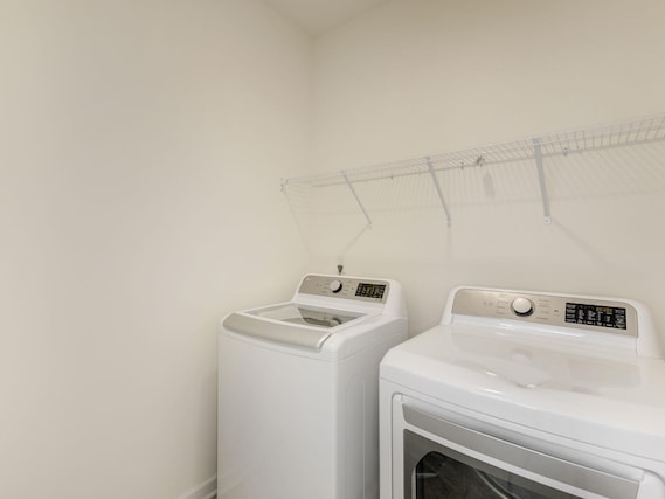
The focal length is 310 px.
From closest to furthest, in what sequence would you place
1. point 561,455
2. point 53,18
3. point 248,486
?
point 561,455, point 53,18, point 248,486

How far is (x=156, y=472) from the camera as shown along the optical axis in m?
1.33

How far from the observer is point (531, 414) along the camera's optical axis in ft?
2.51

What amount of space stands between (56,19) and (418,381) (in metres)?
1.70

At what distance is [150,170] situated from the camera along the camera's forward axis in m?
1.32

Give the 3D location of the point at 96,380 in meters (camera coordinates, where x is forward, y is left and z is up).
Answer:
(1.16, 0.90, -0.50)

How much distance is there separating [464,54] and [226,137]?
1298 mm

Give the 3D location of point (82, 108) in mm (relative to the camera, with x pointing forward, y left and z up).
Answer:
(1109, 919, 519)

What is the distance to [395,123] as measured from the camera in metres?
1.87

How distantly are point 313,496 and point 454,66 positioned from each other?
6.67ft

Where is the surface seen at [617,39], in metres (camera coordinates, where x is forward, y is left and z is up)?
(1.31, -1.13, 0.84)

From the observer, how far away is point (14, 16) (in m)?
0.96

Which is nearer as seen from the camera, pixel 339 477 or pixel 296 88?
pixel 339 477

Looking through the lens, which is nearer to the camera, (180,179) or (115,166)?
(115,166)

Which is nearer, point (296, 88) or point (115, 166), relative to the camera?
point (115, 166)

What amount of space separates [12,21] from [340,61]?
1.67 m

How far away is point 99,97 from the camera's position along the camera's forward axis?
116 cm

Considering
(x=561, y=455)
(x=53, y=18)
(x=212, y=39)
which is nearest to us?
(x=561, y=455)

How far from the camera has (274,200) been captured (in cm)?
192

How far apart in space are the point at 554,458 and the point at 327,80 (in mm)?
2256

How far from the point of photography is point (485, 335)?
1.28 m

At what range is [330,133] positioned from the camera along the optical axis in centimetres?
214

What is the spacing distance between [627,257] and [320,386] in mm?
1280
